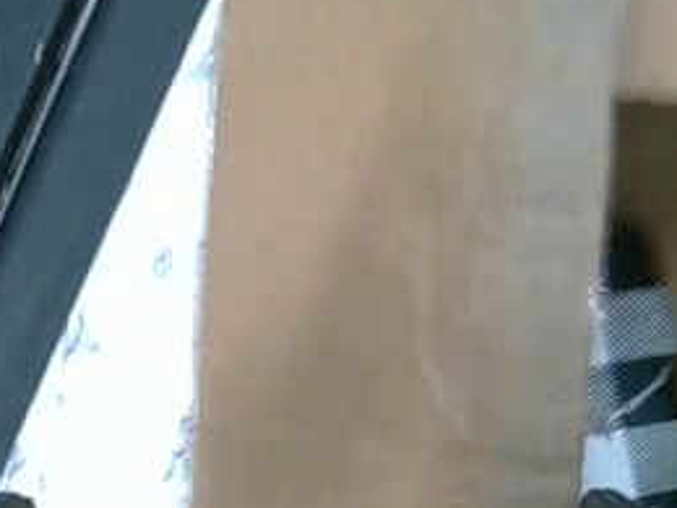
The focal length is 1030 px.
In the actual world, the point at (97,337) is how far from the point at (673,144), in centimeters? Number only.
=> 17.3
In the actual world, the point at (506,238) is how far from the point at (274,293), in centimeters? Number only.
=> 3.3
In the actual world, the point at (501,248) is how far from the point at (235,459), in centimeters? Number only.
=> 4.7
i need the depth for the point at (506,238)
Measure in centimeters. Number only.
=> 14.5
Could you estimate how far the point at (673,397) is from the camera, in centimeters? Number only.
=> 25.7
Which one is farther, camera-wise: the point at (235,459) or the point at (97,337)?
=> point at (97,337)
